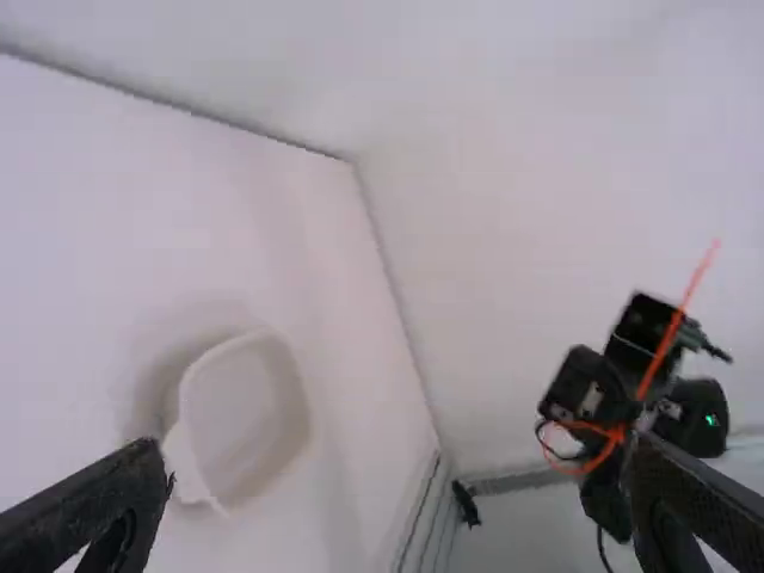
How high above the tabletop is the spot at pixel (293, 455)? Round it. It's 3 centimeters up.
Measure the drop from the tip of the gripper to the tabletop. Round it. I'd estimate 29 centimeters.
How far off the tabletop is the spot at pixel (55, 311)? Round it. Its height is 0 centimeters.
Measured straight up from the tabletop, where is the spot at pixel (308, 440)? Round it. It's 4 centimeters up.
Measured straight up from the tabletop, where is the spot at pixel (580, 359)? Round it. Its height is 33 centimeters.
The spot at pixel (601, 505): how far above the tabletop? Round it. It's 32 centimeters up.
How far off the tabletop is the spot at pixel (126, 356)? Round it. It's 0 centimeters up.
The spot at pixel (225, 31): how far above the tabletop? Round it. Its height is 12 centimeters.
